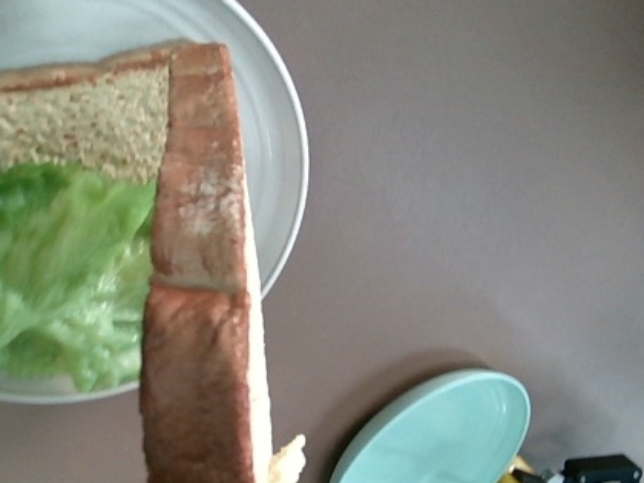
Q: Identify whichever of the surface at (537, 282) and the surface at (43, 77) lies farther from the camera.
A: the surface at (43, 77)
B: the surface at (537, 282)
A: B
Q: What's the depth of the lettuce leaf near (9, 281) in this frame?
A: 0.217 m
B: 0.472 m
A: A
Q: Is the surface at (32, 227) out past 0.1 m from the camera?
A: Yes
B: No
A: A
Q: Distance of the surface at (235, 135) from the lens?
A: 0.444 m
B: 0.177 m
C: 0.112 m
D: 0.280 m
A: C
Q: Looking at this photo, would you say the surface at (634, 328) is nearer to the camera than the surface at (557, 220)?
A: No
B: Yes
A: A
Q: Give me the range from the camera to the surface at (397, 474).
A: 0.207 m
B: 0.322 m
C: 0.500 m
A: C
